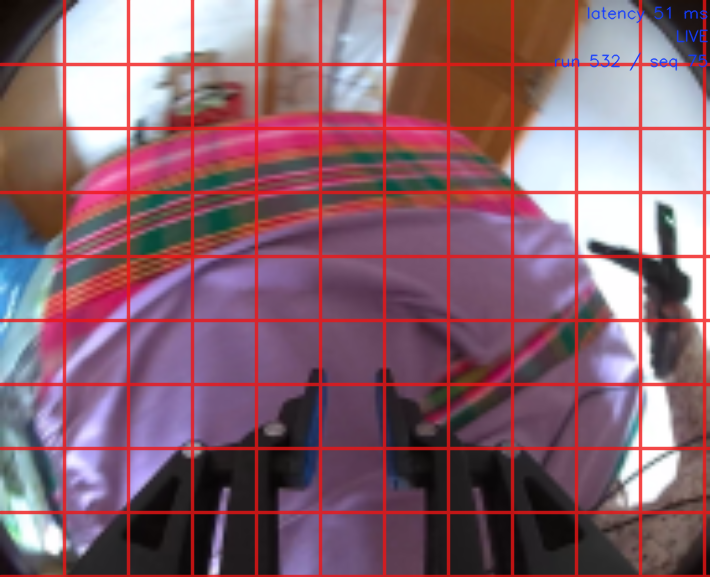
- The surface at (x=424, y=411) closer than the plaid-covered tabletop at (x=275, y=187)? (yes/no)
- Yes
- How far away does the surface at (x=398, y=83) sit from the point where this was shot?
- 1.225 meters
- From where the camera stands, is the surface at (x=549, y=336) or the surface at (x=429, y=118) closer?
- The surface at (x=549, y=336)
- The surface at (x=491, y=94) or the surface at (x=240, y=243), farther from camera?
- The surface at (x=491, y=94)
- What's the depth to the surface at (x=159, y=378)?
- 0.147 meters
